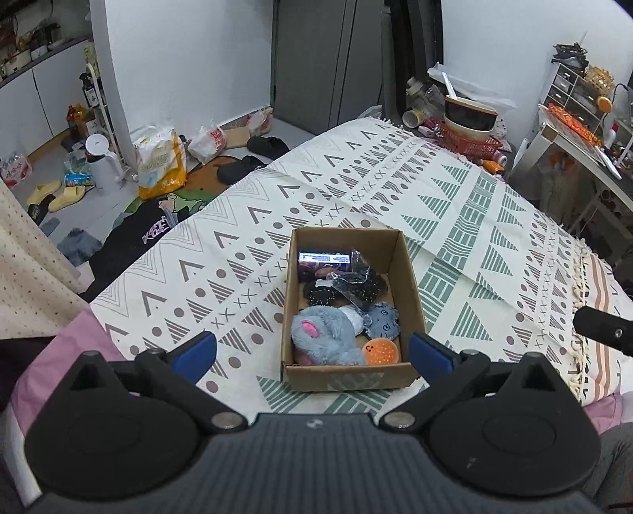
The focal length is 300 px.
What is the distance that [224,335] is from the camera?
382mm

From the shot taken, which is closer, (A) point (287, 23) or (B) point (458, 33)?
(B) point (458, 33)

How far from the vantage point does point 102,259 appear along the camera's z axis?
0.854 metres

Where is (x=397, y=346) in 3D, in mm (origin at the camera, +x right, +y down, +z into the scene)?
(109, 108, 364)

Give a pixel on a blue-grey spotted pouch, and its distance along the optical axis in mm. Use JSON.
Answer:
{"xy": [383, 321], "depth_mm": 378}

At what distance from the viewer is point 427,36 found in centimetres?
69.6

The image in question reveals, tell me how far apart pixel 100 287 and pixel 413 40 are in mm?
1212

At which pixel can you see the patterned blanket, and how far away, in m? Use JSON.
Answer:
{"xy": [454, 222], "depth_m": 0.544}

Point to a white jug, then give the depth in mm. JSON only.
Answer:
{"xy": [101, 162], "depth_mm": 1009}

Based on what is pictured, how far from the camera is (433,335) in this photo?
1.281ft

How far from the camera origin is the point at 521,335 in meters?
0.389

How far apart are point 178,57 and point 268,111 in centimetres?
59.7

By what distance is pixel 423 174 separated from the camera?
62.8 cm

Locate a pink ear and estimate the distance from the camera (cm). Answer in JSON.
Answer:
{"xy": [310, 328], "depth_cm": 32.9}

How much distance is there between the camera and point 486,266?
1.533 ft

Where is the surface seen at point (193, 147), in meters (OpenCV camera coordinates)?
(-0.570, -0.553, 1.247)

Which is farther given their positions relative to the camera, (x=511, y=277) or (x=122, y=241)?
(x=122, y=241)

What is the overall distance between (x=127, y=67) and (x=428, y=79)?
112.1 centimetres

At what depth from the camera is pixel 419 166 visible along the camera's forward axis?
25.41 inches

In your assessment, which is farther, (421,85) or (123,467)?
(421,85)

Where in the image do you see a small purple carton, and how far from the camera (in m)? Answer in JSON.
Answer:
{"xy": [324, 259], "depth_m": 0.405}

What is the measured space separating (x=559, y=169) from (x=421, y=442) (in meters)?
1.136

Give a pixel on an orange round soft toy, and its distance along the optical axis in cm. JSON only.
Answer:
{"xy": [380, 353], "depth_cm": 33.4}
